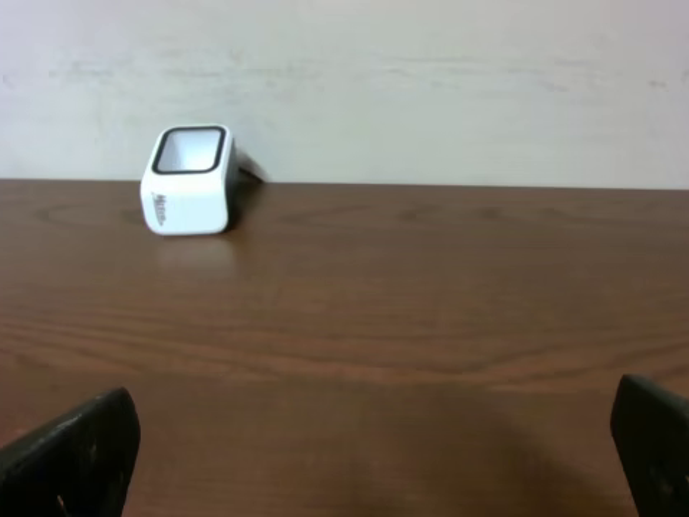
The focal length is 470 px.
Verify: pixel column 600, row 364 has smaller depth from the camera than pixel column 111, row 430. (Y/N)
N
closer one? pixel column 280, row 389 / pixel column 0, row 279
pixel column 280, row 389
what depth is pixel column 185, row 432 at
approximately 29.2 cm
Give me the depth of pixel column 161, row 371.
approximately 33.8 cm
